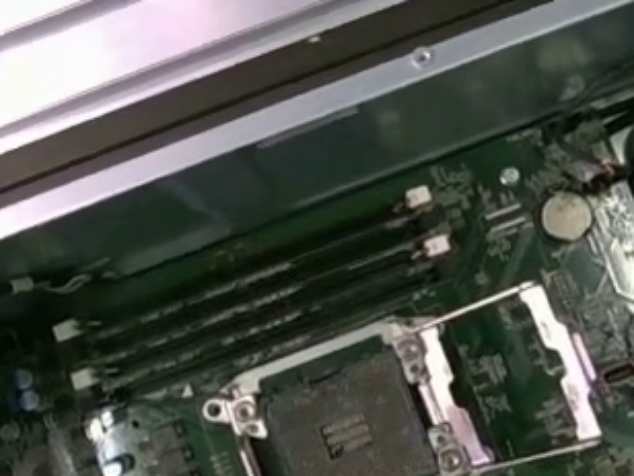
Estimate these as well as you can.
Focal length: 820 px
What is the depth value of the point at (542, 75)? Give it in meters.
0.259 m
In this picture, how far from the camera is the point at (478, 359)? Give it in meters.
0.324 m
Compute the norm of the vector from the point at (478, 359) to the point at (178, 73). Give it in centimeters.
18.0 cm
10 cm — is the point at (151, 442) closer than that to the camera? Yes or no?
no
